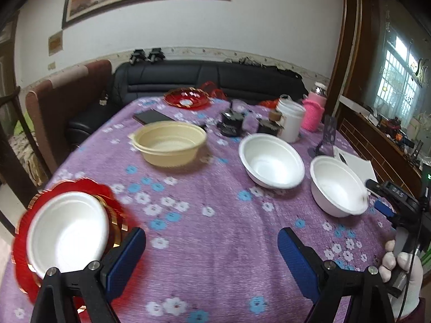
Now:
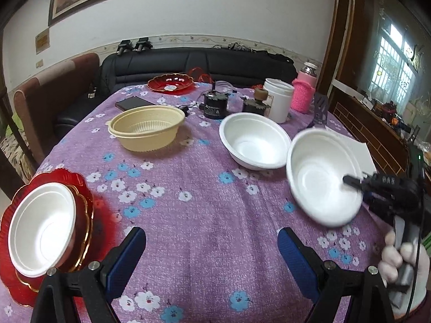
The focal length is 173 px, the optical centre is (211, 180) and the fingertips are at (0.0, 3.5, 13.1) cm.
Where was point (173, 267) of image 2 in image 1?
[199, 275]
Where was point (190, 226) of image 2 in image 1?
[214, 239]
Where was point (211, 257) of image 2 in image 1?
[233, 266]
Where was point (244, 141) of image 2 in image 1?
[259, 160]
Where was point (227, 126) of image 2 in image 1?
[245, 147]
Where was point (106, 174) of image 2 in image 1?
[130, 186]
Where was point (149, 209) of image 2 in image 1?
[175, 222]
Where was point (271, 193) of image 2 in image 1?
[284, 211]
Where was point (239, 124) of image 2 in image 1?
[256, 145]
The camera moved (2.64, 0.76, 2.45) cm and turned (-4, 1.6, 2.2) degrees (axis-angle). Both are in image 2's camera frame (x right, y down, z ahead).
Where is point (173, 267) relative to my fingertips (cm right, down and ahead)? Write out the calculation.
Match in image 1: (199, 275)
Lens distortion: too large to triangulate
Estimated depth ≈ 17.2 cm
Right of the camera ≈ -4.3 cm
Down from the camera ≈ 9.8 cm
From the fingertips = (right, down, depth) − fingertips = (-4.3, 9.8, 17.2) − (0.0, 3.5, 13.1) = (-4.3, 6.3, 4.1) cm
Between the fingers? no
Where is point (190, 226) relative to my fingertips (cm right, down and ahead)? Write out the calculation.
Match in image 1: (214, 239)
Lens distortion: small
Without the rotation = (214, 239) rotated by (4, -1.6, -2.2) degrees = (211, 226)
Disparity in x = 211 − 190 = 21 px
Pixels from centre = 211 − 211 = 0 px
Depth = (focal length × move right − pixels from centre × move ahead) / disparity = (173 × 2.64 − 0 × 2.45) / 21 = (456.72 − 0) / 21 = 456.72 / 21 = 21.7 cm
Right of the camera ≈ -2.8 cm
Down from the camera ≈ 6.0 cm
From the fingertips = (right, down, depth) − fingertips = (-2.8, 6.0, 21.7) − (0.0, 3.5, 13.1) = (-2.8, 2.5, 8.6) cm
Between the fingers? no
